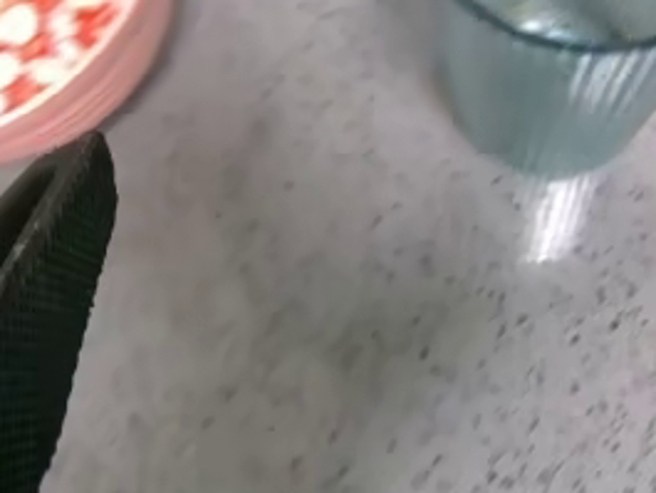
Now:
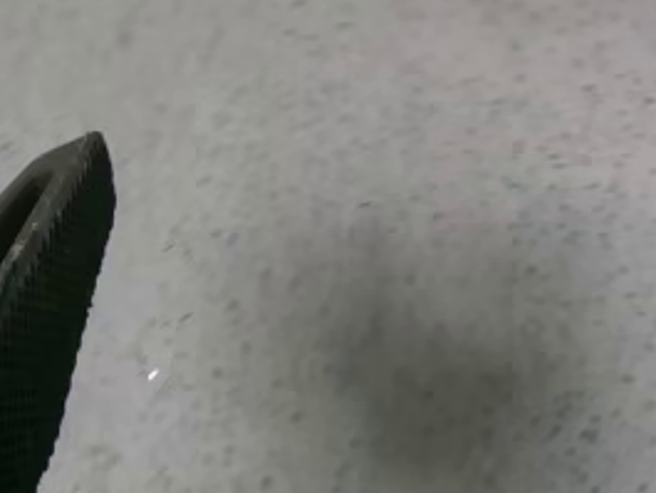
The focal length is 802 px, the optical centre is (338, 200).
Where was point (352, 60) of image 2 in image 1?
out of view
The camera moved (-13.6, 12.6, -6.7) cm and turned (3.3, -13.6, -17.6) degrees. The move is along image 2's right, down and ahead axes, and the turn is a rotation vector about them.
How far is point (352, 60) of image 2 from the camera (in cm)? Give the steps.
Match in image 1: out of view, so can't triangulate
Depth by eye ≈ 38.6 cm
